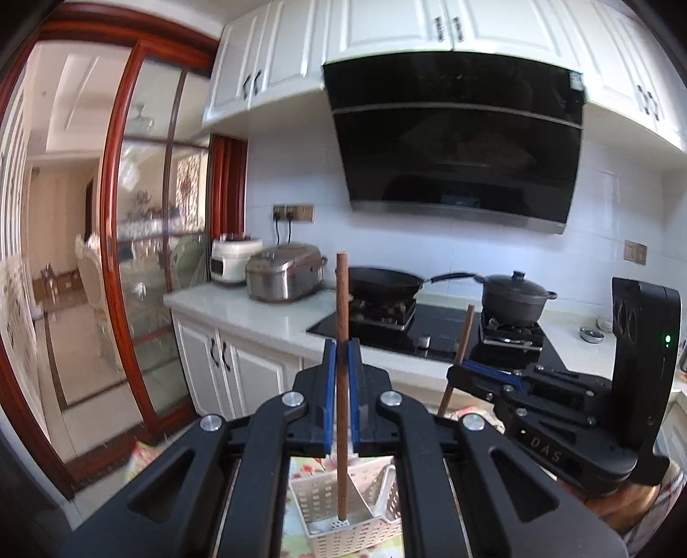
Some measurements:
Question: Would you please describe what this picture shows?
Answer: A black gripper with blue-lined jaws is around an upright brown stick above a white basket, in a kitchen with white cabinets, a stove holding a pan and a pot, and a second black gripper at the right.

Question: Find the depth of pixel x=160, y=366. In cm, please.
Answer: Approx. 115.7cm

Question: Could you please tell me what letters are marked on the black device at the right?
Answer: DAS

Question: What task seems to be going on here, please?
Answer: Handling long brown sticks at a white basket

Question: Camera-wise, pixel x=415, y=176 or pixel x=210, y=199, which is closer?
Answer: Pixel x=415, y=176

